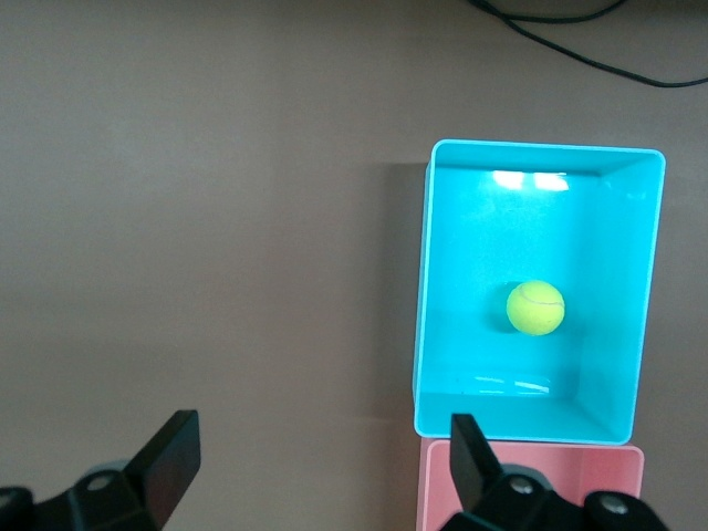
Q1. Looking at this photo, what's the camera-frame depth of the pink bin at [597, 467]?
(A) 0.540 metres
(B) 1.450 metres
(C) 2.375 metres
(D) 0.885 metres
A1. (A) 0.540 metres

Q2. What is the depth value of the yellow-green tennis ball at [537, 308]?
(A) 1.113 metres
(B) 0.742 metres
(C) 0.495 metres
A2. (C) 0.495 metres

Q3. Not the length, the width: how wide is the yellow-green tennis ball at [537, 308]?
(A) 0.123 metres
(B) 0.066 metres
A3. (B) 0.066 metres

